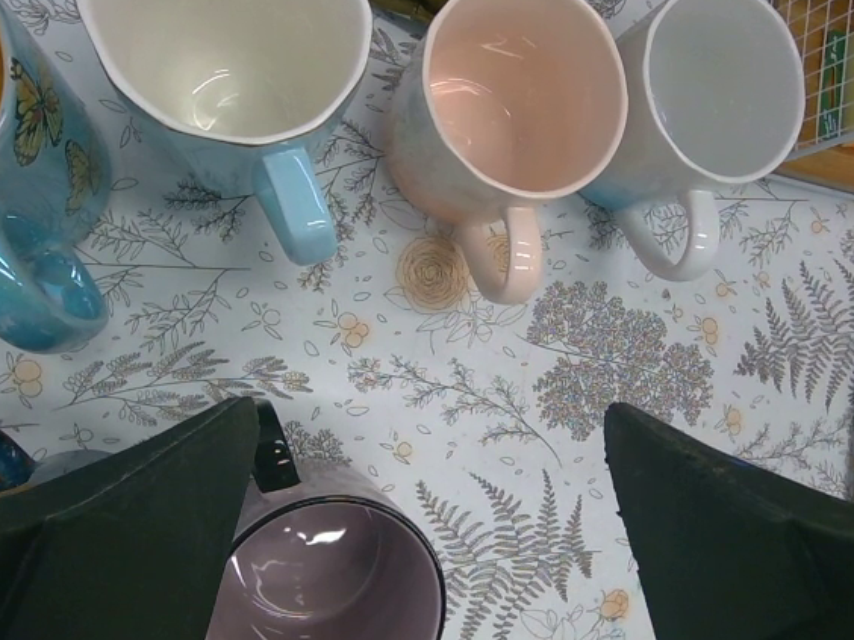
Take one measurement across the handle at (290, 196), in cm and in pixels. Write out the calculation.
Real size ≈ 3.7 cm
Edges: (274, 153), (315, 262)
Size in pixels = √((315 − 274)² + (262 − 153)²) = 116 px
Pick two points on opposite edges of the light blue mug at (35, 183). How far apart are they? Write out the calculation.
Real size ≈ 9.2 cm
Edges: (35, 44), (35, 351)
Size in pixels = 351 − 44 = 307 px
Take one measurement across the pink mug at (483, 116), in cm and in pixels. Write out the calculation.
Real size ≈ 8.3 cm
Edges: (407, 72), (591, 179)
Size in pixels = √((591 − 407)² + (179 − 72)²) = 213 px
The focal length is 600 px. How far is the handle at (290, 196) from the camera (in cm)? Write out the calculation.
Depth = focal length × real size / size in pixels = 600 × 3.7 / 116 = 19.1 cm
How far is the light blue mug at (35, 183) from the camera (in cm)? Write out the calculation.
Depth = focal length × real size / size in pixels = 600 × 9.2 / 307 = 18.0 cm
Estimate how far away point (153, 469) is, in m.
0.098
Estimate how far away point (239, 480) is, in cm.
14.0
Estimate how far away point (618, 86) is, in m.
0.240
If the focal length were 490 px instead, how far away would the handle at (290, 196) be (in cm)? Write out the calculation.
Depth = focal length × real size / size in pixels = 490 × 3.7 / 116 = 15.6 cm
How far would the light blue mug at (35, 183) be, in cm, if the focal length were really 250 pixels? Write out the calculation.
Depth = focal length × real size / size in pixels = 250 × 9.2 / 307 = 7.5 cm
